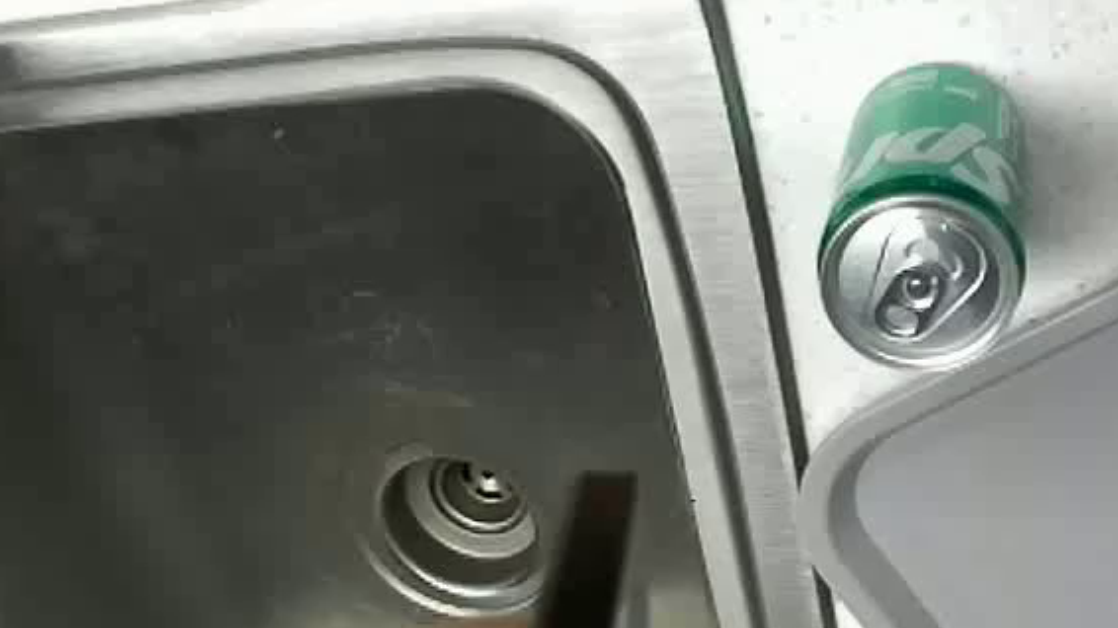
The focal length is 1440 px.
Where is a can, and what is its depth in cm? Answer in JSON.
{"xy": [919, 239], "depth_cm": 38.5}
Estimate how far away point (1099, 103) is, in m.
0.46
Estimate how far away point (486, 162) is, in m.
0.66
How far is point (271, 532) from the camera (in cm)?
79.5
